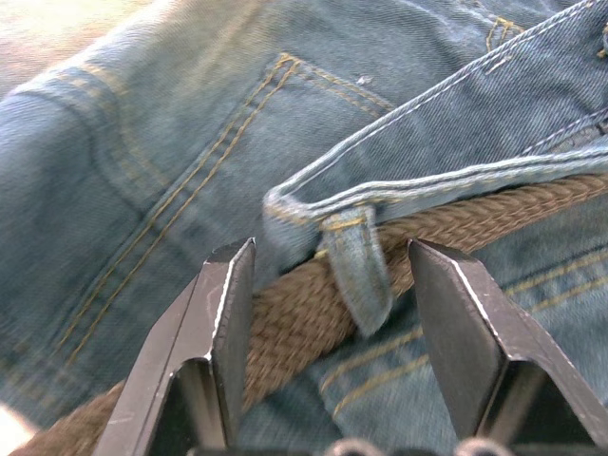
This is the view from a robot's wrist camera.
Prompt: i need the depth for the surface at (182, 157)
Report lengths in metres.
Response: ~0.131 meters.

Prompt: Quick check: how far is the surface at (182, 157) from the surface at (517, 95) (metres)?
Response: ~0.123 meters.

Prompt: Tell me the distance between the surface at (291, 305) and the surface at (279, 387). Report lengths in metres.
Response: ~0.022 meters.

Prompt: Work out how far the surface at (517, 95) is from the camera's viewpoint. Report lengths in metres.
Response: ~0.135 meters.

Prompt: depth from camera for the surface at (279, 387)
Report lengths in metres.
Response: ~0.101 meters.

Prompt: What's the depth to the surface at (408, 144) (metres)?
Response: ~0.126 meters.

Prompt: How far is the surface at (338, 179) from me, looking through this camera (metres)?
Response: ~0.118 meters.

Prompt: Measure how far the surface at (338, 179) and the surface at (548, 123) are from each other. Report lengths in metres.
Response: ~0.079 meters.

